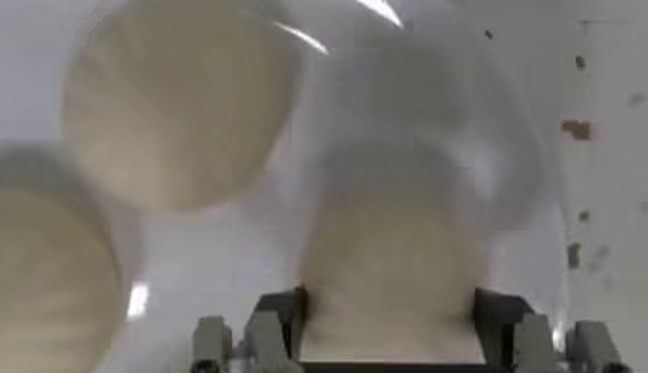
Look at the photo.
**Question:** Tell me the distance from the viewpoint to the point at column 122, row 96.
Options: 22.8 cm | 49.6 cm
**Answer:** 22.8 cm

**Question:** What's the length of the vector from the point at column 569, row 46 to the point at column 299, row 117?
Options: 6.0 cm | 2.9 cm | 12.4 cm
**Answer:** 12.4 cm

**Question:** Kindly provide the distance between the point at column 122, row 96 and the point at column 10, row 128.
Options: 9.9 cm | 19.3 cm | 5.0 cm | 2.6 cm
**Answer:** 5.0 cm

